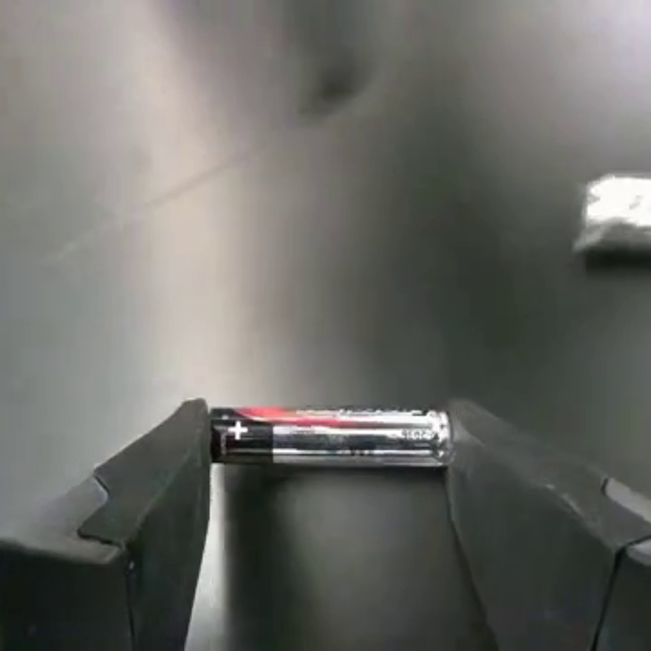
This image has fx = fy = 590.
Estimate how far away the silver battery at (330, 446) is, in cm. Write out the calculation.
Physical size ≈ 1.0 cm
Edges: (330, 409), (330, 467)
Apparent size = 467 - 409 = 58 px
Depth = focal length · physical size / apparent size = 590 · 1.0 / 58 = 10.2 cm
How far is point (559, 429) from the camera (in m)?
0.117
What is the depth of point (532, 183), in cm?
14.2
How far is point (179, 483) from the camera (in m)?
0.077
